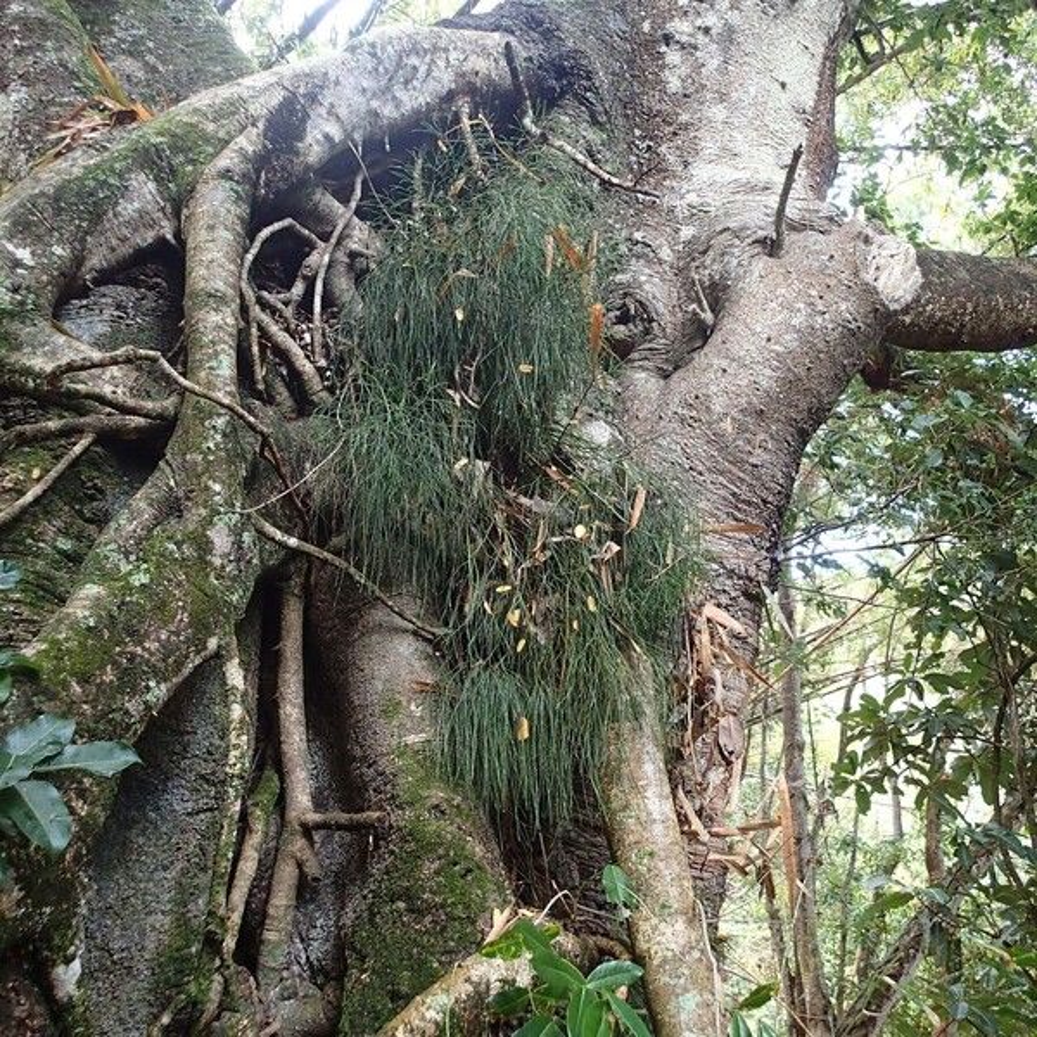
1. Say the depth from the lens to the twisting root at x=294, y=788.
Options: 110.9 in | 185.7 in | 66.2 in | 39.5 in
110.9 in
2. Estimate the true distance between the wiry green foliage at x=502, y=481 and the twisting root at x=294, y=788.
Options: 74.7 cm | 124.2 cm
74.7 cm
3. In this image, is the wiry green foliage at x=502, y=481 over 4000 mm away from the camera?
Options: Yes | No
No
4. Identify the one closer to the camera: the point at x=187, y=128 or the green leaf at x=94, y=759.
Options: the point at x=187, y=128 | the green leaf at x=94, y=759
the green leaf at x=94, y=759
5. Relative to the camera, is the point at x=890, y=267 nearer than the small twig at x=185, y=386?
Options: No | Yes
No
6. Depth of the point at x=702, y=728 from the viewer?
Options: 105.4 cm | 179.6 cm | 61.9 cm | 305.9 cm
305.9 cm
